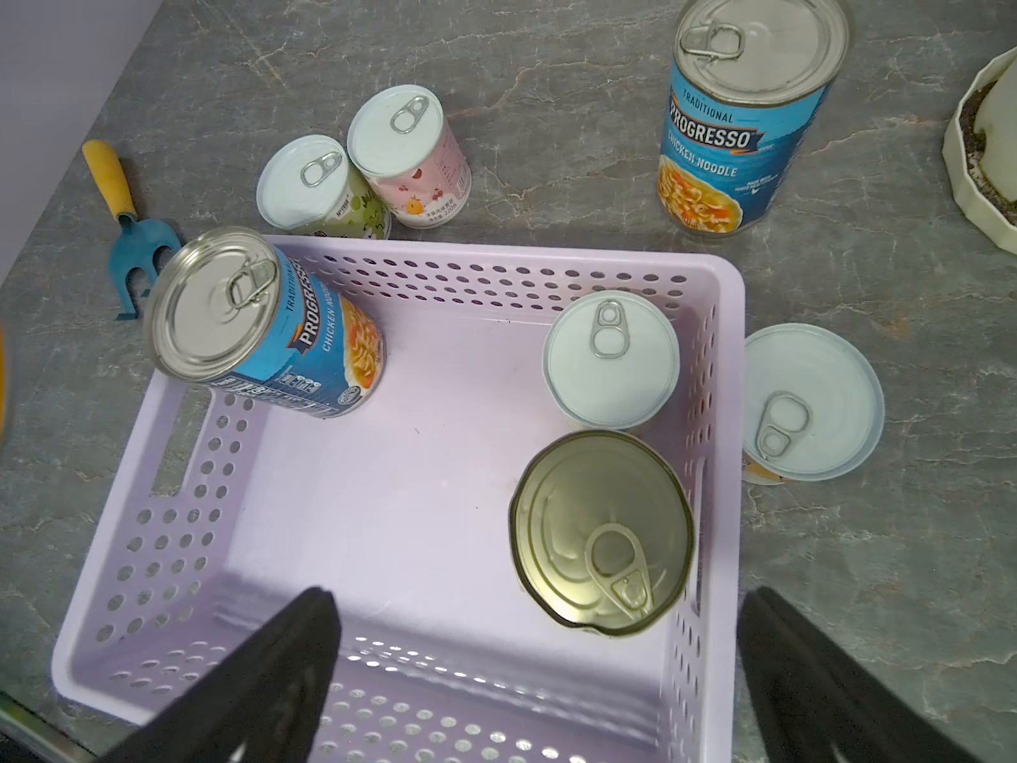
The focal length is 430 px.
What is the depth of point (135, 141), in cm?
45.3
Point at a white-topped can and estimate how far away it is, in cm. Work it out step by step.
Position in the image: (613, 343)
Opposite edges: (543, 360), (679, 360)
Apparent span = 679 - 543 = 136 px
Real span ~ 7.3 cm
Depth = focal length * real span / apparent span = 430 * 7.3 / 136 = 23.1 cm
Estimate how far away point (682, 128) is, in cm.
24.3
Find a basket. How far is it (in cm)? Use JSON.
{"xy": [362, 505], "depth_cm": 30.3}
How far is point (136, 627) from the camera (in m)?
0.258
